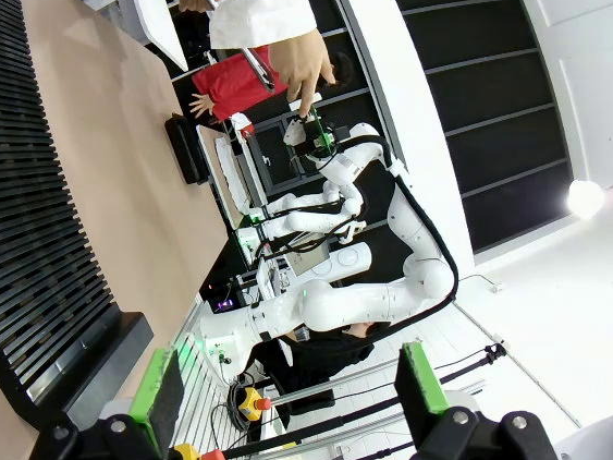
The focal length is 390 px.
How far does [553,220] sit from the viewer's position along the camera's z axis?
5.389 m

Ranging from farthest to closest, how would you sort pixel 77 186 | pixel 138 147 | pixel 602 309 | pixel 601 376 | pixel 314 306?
pixel 602 309 → pixel 601 376 → pixel 314 306 → pixel 138 147 → pixel 77 186

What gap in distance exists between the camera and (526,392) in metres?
2.802

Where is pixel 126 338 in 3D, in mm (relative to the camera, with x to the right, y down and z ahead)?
(-159, 96, 316)

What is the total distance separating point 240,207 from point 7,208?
2275 millimetres

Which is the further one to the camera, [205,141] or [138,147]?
[205,141]

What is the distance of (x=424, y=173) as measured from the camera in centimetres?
489.4

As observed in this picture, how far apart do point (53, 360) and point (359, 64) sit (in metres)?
5.054

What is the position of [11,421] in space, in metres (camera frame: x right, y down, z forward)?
(-0.195, 0.125, 0.186)

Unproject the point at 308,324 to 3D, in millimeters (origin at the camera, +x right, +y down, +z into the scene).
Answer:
(7, 252, 1037)

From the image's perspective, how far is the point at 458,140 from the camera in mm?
4982

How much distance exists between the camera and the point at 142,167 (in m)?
0.644

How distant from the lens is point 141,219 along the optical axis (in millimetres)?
572

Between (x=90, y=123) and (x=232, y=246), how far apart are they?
5.484ft

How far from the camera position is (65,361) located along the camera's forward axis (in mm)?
247

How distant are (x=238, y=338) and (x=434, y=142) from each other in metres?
4.438

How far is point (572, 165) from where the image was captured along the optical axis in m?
5.164

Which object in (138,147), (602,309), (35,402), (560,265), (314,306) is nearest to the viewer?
(35,402)

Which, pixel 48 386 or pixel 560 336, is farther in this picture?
pixel 560 336

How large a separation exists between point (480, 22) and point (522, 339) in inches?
162.73

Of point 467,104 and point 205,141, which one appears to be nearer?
point 205,141

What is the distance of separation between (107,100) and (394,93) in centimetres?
454.7

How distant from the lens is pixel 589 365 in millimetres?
2691
